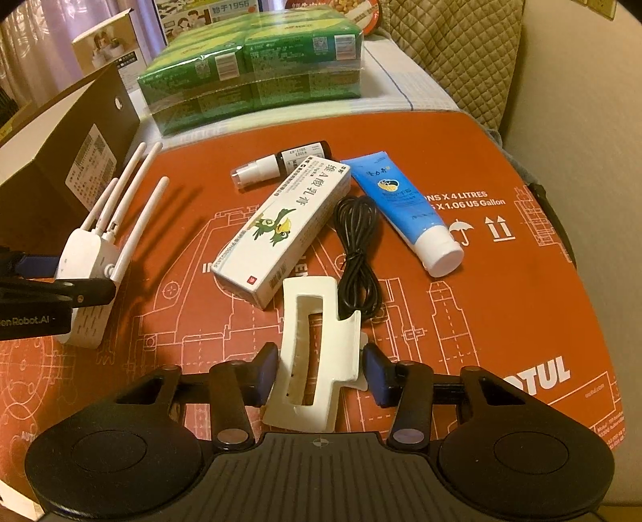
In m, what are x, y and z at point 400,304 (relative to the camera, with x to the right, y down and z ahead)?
(0.052, 0.018, 0.191)

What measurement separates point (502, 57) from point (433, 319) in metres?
0.81

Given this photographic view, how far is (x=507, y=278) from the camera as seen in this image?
19.3cm

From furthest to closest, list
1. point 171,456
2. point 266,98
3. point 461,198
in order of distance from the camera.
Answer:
1. point 266,98
2. point 461,198
3. point 171,456

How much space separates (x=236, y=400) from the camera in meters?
0.07

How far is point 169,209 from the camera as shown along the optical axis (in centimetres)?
25.6

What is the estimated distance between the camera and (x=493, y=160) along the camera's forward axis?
262 mm

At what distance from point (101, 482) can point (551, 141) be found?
0.96 m

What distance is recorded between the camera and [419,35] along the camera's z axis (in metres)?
0.49

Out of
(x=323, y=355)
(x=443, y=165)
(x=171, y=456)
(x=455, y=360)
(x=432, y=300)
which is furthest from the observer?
(x=443, y=165)

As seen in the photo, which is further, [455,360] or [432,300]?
[432,300]

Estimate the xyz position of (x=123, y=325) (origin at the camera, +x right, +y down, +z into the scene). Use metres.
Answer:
(-0.155, 0.038, 0.197)

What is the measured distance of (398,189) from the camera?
23.2 centimetres

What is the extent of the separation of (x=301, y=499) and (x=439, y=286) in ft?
0.59

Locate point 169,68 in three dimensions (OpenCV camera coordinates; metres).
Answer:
(-0.173, -0.238, 0.248)

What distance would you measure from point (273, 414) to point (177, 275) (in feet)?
0.47

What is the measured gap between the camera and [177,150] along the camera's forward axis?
0.31 m

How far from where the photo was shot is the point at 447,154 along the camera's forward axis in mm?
266

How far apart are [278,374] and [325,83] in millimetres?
321

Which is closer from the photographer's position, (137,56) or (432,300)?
(432,300)

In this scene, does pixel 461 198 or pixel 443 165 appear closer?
pixel 461 198

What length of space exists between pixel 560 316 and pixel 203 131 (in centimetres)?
40.8

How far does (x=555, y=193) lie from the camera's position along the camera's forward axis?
63.2cm
